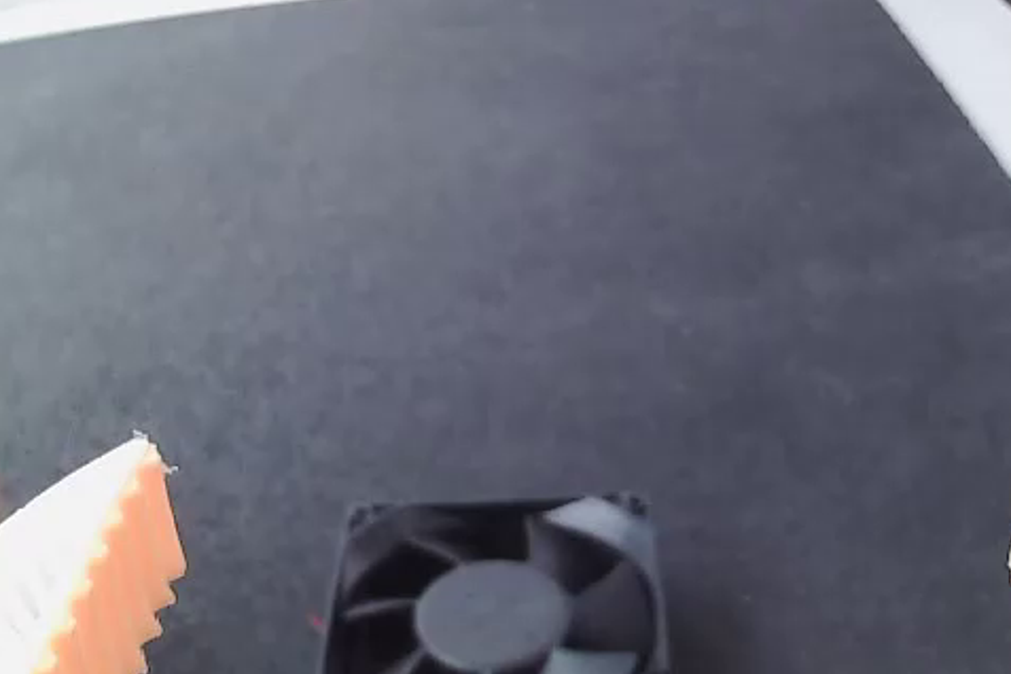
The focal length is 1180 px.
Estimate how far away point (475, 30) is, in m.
0.841
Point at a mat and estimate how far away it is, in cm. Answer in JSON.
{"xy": [524, 187], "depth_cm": 60.4}
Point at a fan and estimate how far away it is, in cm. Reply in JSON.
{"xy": [494, 619], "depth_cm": 30.3}
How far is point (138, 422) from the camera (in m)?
0.442
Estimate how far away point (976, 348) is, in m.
0.456
